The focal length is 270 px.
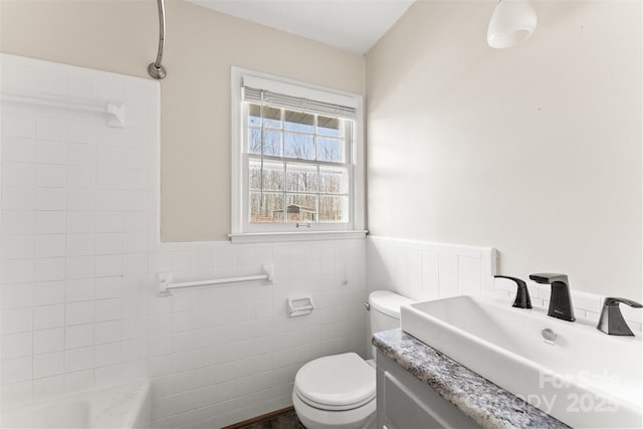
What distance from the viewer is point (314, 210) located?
6.38 ft

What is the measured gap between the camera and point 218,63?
1.64 m

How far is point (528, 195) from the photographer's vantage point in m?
1.04

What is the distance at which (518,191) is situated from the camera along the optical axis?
1075mm

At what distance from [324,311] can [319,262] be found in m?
0.34

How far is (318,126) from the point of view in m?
1.98

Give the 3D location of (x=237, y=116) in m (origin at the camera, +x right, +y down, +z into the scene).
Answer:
(-0.52, -0.62, 1.69)

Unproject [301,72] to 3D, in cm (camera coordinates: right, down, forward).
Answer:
(-14, -98, 186)

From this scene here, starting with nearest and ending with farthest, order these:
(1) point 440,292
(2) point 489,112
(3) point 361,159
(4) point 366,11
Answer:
(2) point 489,112 < (1) point 440,292 < (4) point 366,11 < (3) point 361,159

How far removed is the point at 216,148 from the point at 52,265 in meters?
0.98

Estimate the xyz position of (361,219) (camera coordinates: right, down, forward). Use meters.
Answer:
(0.30, 0.04, 2.04)

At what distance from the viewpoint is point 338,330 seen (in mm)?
1922

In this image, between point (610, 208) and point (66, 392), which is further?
point (66, 392)

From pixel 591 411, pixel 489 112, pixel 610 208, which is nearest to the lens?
pixel 591 411

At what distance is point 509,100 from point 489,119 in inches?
3.8

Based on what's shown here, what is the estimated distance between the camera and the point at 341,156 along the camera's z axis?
6.74 feet

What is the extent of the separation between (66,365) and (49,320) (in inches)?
9.1

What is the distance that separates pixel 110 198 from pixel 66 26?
2.87ft

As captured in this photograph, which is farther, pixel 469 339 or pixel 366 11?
pixel 366 11

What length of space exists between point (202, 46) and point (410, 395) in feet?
6.48

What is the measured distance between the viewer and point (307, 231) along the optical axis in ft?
6.11

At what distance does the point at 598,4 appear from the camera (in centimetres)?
87

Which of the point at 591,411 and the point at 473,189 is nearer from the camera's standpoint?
the point at 591,411
